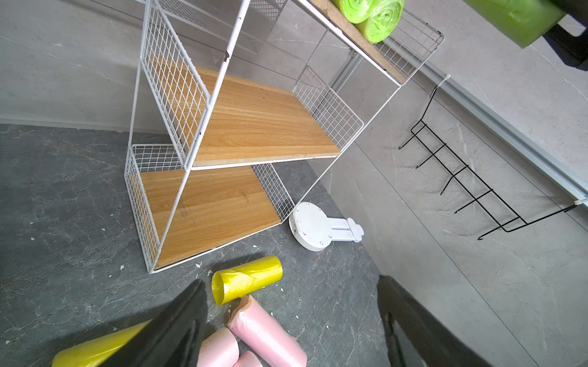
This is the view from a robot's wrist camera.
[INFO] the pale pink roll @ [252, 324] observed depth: 33.3cm
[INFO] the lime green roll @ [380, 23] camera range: 22.0cm
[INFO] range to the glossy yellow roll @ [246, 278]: 36.3cm
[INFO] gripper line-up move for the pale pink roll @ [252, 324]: left 6.7cm / down 26.4cm
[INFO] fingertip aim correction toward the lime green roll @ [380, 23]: right 9.4cm / up 12.5cm
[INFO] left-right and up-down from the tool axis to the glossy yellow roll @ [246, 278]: left 8.3cm / down 22.7cm
